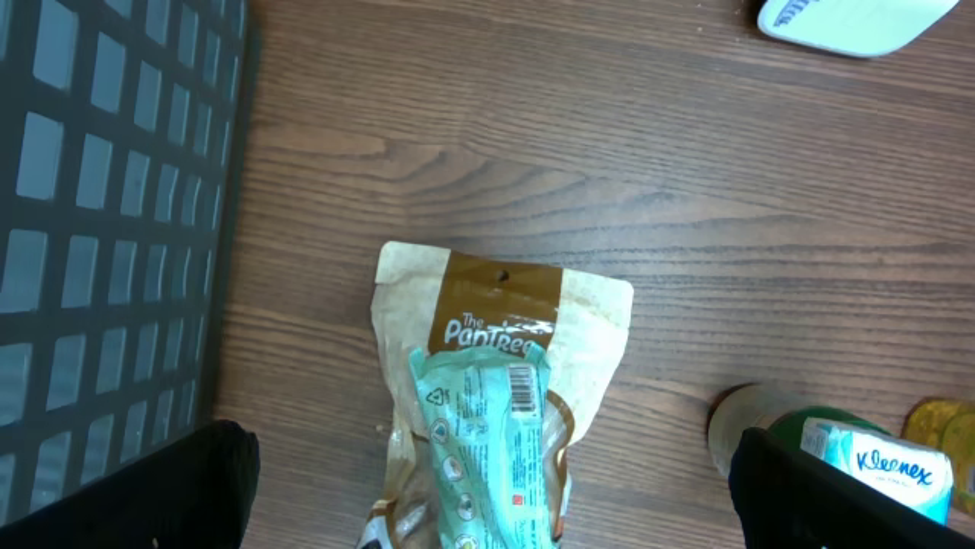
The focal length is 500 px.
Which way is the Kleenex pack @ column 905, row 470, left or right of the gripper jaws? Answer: right
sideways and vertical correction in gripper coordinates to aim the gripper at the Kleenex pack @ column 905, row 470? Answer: 17.3 centimetres right, then 8.9 centimetres down
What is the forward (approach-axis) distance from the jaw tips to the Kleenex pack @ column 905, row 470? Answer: 7.6 centimetres
